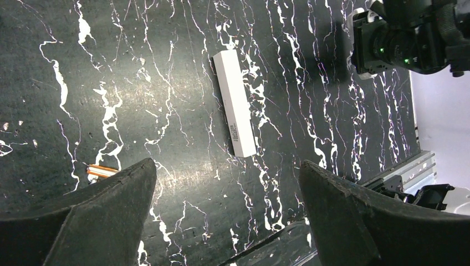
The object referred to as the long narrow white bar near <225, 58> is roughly 0.149 meters long.
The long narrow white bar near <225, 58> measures 0.033 meters across.
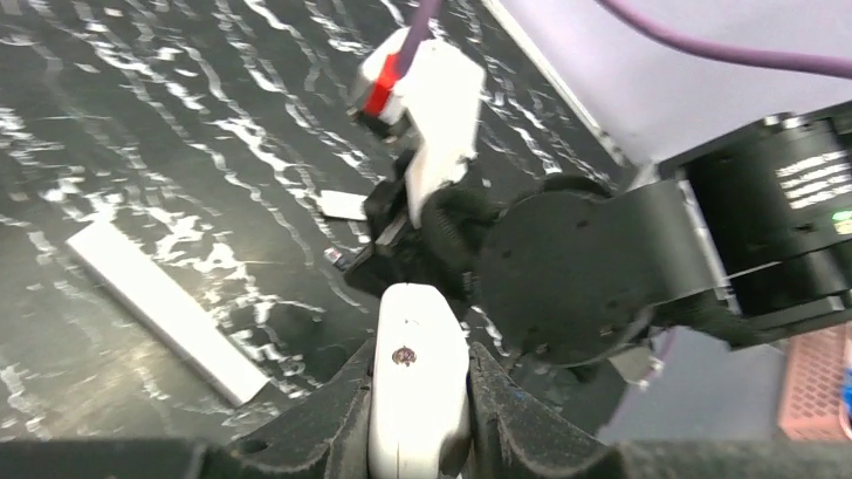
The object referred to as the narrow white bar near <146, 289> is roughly 0.152 meters long.
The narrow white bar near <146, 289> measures 0.032 meters across.
